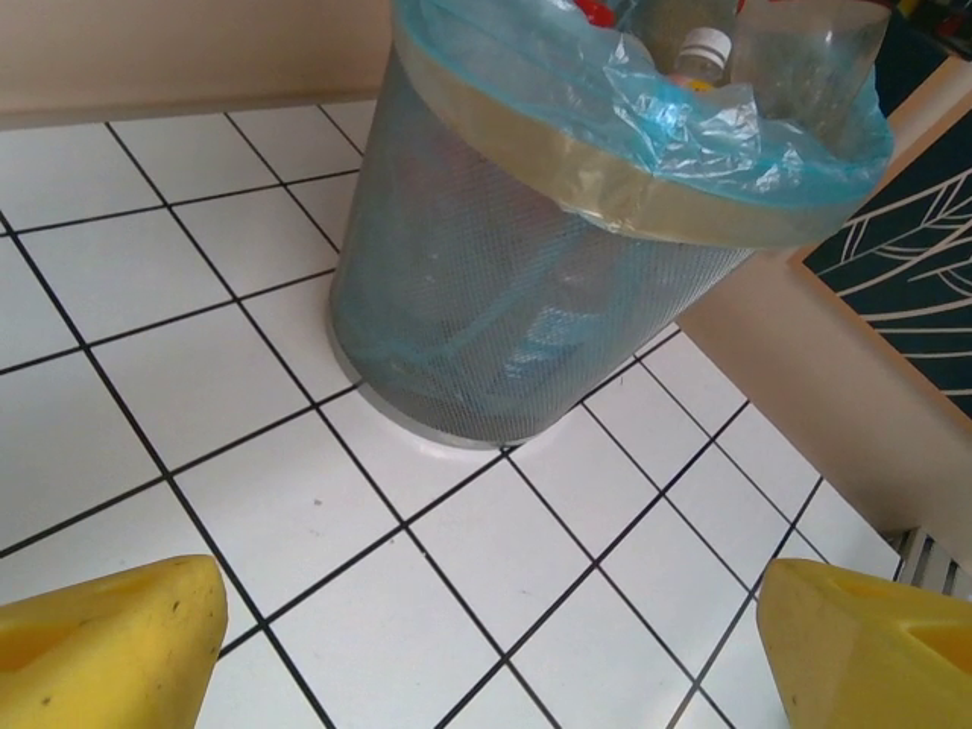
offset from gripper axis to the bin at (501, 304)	0.7 cm to the right / 3.5 cm down.
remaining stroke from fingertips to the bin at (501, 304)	22.0 cm.
